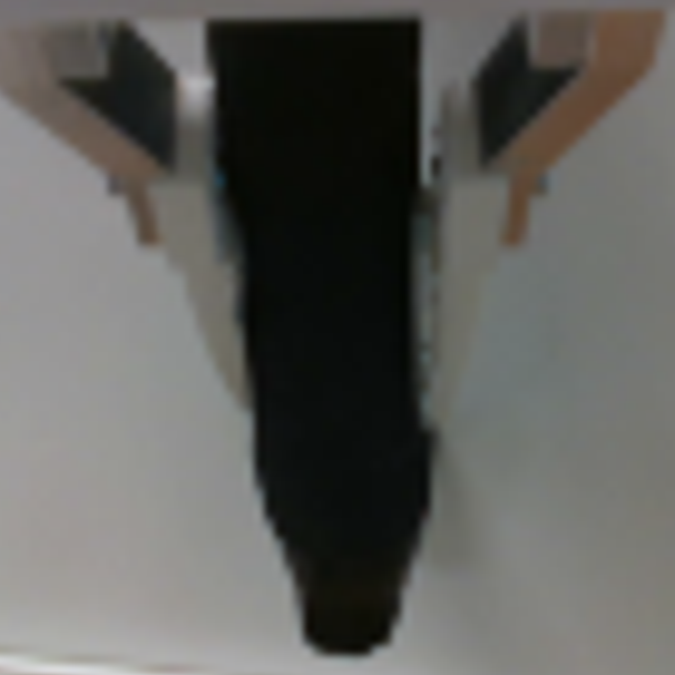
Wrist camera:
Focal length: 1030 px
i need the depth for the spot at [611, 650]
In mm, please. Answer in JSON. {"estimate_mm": 383}
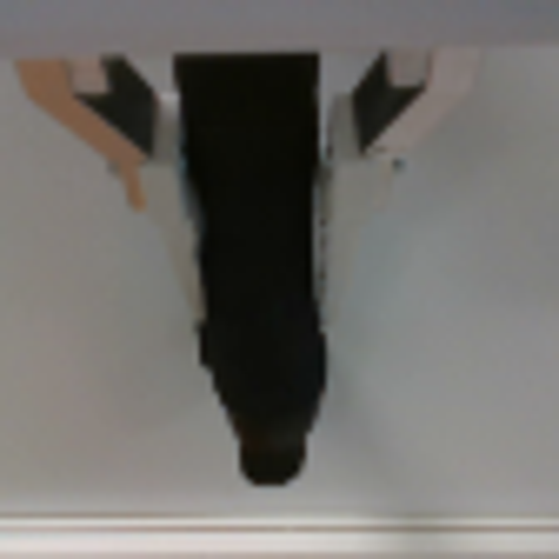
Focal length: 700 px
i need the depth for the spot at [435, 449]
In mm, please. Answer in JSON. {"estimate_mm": 346}
